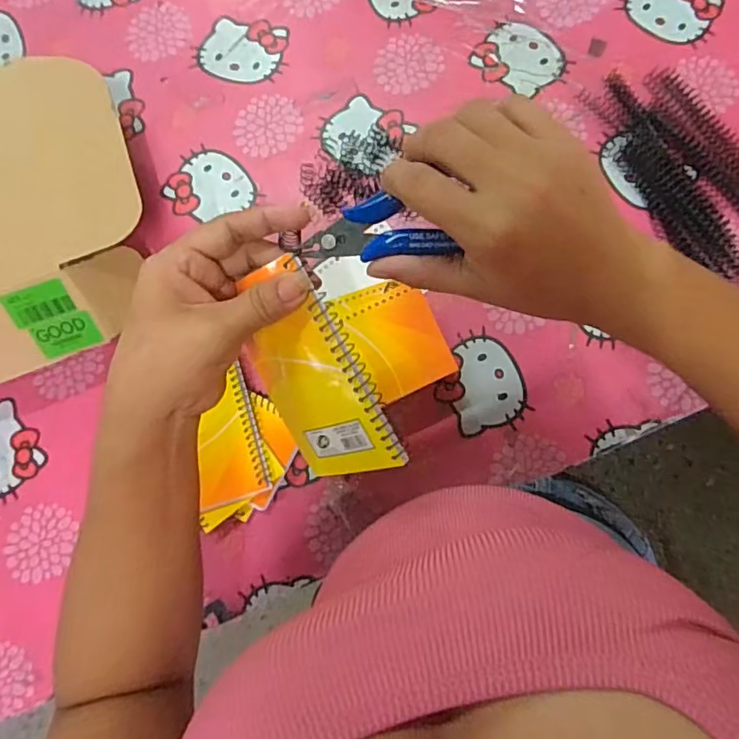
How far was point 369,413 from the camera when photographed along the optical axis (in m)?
0.302

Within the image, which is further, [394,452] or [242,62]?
[242,62]

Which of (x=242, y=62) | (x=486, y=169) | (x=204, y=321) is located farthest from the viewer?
(x=242, y=62)

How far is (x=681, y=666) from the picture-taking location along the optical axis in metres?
0.193

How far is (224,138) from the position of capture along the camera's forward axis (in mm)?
527

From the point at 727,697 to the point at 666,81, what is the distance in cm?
50.4

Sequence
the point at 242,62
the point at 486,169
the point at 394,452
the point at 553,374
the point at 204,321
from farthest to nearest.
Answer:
1. the point at 242,62
2. the point at 553,374
3. the point at 394,452
4. the point at 204,321
5. the point at 486,169

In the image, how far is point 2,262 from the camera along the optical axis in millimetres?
501

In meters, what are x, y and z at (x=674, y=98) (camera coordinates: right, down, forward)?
(0.285, -0.252, 0.466)

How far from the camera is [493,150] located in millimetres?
223

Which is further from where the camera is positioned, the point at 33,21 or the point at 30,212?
the point at 33,21

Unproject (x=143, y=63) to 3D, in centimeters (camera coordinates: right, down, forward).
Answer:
(-22.3, -30.7, 54.8)

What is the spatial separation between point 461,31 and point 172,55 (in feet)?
0.949

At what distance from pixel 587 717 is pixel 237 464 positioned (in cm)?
33.7

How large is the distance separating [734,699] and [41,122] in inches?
23.97

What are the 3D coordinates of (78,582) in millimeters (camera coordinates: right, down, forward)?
(-155, 114, 318)

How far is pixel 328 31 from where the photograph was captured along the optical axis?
52.5cm

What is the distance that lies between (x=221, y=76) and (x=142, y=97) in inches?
3.19

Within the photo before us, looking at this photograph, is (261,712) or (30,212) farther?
(30,212)

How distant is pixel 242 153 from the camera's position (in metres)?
0.523

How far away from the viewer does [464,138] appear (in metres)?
0.226

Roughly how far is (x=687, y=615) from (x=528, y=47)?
19.55 inches

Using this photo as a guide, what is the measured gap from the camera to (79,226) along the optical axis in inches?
19.69
